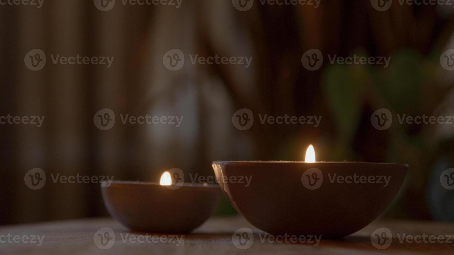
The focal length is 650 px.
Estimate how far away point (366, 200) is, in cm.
40.0
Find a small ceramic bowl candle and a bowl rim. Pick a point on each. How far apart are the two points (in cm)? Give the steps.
Small ceramic bowl candle: at (310, 193), depth ≈ 39.4 cm
Bowl rim: at (307, 163), depth ≈ 39.3 cm
Gap across the image ≈ 1.9 cm
Depth gap = 39.4 - 39.3 = 0.1 cm
Distance = √(gap across the image² + depth gap²) = √(1.9² + 0.1²) = 1.9 cm
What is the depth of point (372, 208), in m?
0.40
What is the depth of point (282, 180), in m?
0.40
